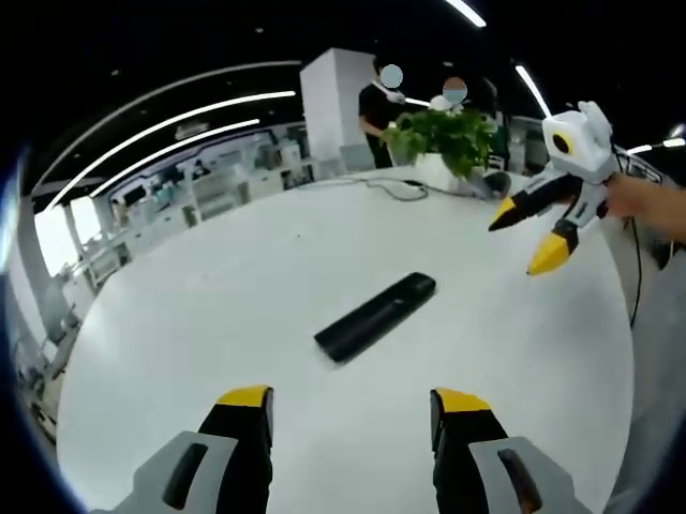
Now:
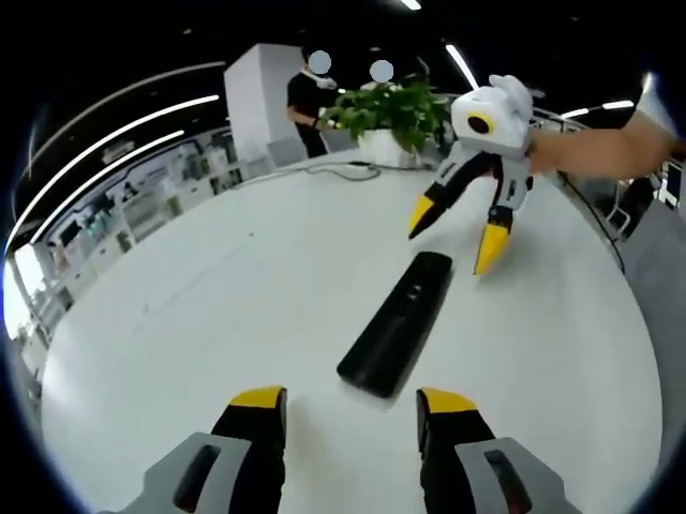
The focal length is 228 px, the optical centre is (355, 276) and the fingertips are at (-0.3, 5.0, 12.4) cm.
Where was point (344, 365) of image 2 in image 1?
[320, 335]
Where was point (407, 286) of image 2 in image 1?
[390, 299]
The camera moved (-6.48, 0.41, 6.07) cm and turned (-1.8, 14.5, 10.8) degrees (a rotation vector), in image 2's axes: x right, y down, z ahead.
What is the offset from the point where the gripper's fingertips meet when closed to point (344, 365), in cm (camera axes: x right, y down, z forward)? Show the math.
Same point in image 1: (320, 335)
Lens distortion: small
Without the rotation = (320, 335) rotated by (1.8, -14.5, -10.8) degrees = (270, 343)
Disparity in x = 270 − 344 = -74 px
Pixels from centre = 270 − 355 = -85 px
Depth = (focal length × move right − pixels from centre × move ahead) / disparity = (228 × (-6.48) − (-85) × 6.07) / (-74) = (-1477.44 − (-515.95)) / (-74) = -961.49 / (-74) = 13.0 cm
Right of the camera ≈ -0.6 cm
Down from the camera ≈ 5.4 cm
From the fingertips = (right, down, depth) − fingertips = (-0.6, 5.4, 13.0) − (-0.3, 5.0, 12.4) = (-0.3, 0.4, 0.6) cm
Between the fingers? maybe
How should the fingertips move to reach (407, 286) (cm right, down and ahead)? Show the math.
Same point in image 1: (390, 299)
Lens distortion: small
Without the rotation = (390, 299) rotated by (1.8, -14.5, -10.8) degrees = (335, 290)
Disparity in x = 335 − 407 = -72 px
Pixels from centre = 335 − 355 = -20 px
Depth = (focal length × move right − pixels from centre × move ahead) / disparity = (228 × (-6.48) − (-20) × 6.07) / (-72) = (-1477.44 − (-121.4)) / (-72) = -1356.04 / (-72) = 18.8 cm
Right of the camera ≈ 4.5 cm
Down from the camera ≈ 0.8 cm
From the fingertips = (right, down, depth) − fingertips = (4.5, 0.8, 18.8) − (-0.3, 5.0, 12.4) = (4.8, -4.2, 6.4) cm
Between the fingers? no
